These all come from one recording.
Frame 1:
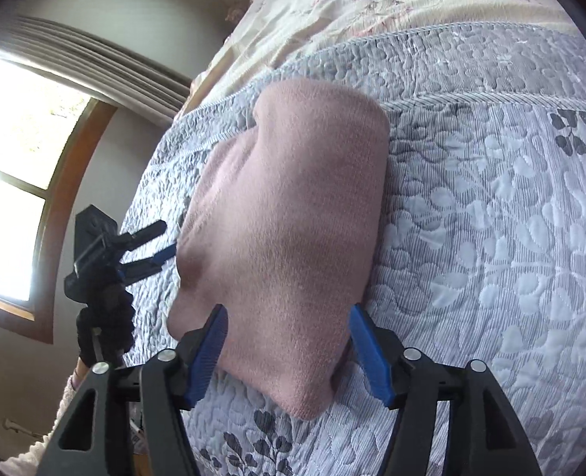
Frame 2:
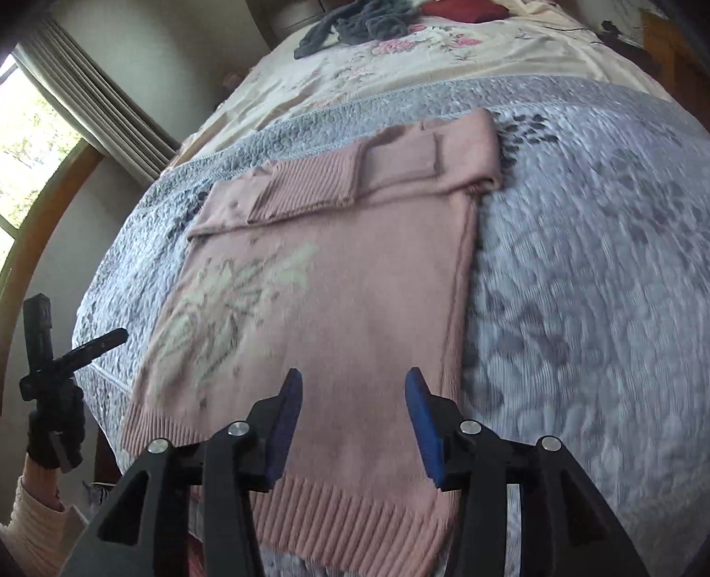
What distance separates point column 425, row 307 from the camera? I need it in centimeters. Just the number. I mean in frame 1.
14.6

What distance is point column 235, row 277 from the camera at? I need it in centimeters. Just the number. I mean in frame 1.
17.9

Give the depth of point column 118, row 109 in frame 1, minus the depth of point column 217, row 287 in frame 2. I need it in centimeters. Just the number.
62.6

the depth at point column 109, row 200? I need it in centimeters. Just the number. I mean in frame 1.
105.8

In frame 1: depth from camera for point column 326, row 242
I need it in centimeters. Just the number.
15.5

